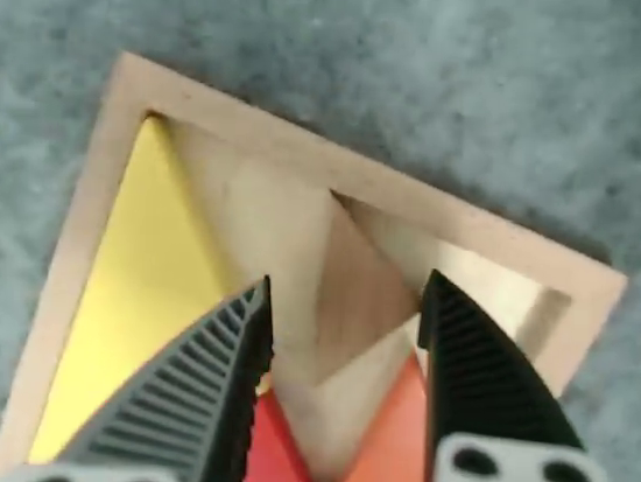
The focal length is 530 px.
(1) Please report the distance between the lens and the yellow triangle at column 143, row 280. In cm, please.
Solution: It's 11.9 cm away.
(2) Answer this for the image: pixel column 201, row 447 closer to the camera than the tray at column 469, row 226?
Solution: yes
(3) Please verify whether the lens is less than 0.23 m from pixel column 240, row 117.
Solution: yes
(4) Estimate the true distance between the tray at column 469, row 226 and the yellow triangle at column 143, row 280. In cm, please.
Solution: They're about 7.2 cm apart.
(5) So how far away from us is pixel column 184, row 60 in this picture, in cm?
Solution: Maybe 10.4 cm.
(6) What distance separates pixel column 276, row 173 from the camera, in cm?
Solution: About 11.0 cm from the camera.
